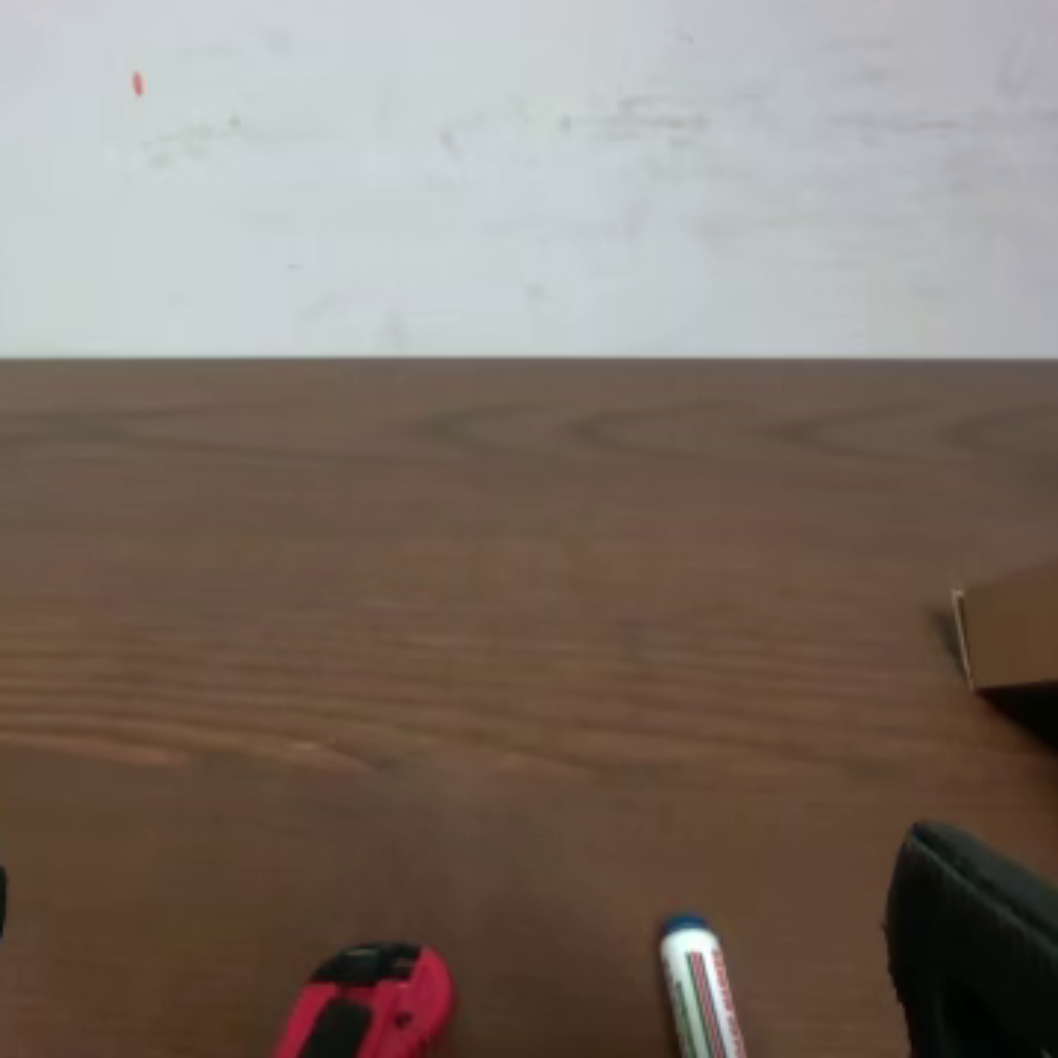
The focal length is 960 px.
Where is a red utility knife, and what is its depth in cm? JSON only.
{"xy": [374, 1009], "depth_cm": 24.1}
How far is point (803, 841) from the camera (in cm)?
29.5
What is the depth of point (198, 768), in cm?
32.6
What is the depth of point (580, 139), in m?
0.523
